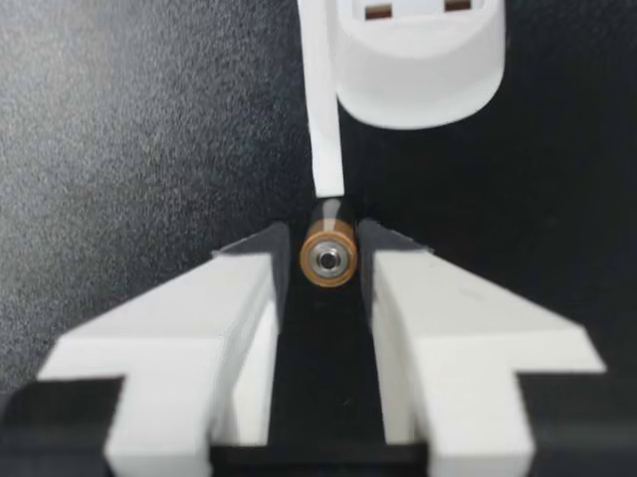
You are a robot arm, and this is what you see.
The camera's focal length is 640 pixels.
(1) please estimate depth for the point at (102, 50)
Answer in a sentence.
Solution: That's 18.8cm.
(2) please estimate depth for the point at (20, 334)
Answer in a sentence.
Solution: That's 21.0cm.
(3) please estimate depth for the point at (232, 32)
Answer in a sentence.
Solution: That's 18.5cm.
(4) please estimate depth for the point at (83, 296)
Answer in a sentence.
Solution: That's 20.5cm.
